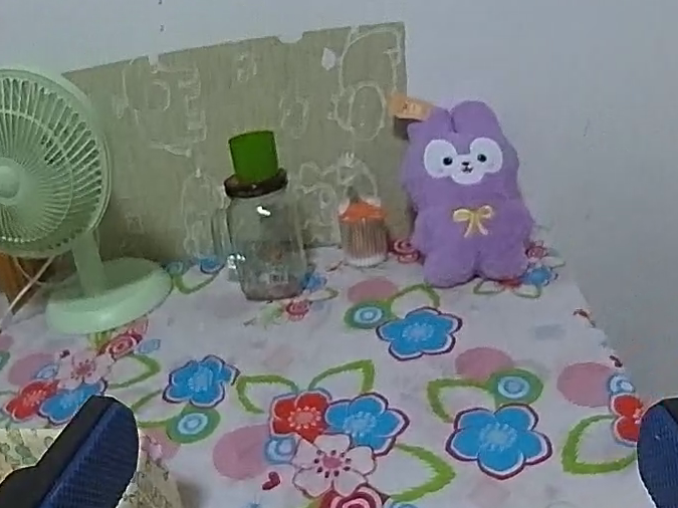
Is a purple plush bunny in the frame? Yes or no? Yes.
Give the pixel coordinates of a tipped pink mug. Can't see any tipped pink mug.
